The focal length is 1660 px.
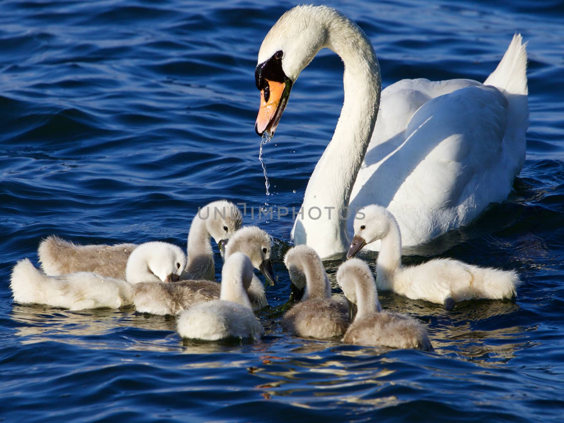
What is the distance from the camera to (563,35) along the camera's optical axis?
113ft

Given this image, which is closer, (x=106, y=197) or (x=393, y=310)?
(x=393, y=310)

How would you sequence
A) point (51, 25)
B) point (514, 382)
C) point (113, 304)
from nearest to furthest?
point (514, 382)
point (113, 304)
point (51, 25)

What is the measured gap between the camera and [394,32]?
35.3m

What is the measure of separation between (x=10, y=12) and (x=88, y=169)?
14.4 meters

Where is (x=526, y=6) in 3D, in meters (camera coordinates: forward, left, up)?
(37.47, -5.54, 4.63)

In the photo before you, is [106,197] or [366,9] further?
[366,9]

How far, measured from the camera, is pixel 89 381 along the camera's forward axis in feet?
34.7

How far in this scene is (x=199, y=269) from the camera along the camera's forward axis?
1509 centimetres

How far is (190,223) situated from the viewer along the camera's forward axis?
1855cm

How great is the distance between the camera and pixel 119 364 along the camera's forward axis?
1088 cm

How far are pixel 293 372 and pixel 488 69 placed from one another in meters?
21.0

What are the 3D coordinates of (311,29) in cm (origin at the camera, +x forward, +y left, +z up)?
(1549, -28, 170)

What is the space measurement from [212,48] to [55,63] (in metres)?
3.67

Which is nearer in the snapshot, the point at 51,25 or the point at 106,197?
the point at 106,197

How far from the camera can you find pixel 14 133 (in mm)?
24652

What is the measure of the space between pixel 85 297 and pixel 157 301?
629 mm

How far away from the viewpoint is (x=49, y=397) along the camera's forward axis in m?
10.2

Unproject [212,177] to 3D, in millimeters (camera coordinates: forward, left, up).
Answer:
(21796, 908, 444)

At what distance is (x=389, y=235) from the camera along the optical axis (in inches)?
583

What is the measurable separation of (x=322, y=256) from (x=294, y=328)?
3795 mm

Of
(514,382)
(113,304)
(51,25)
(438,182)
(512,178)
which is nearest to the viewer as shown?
(514,382)

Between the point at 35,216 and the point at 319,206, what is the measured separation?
3.89 m
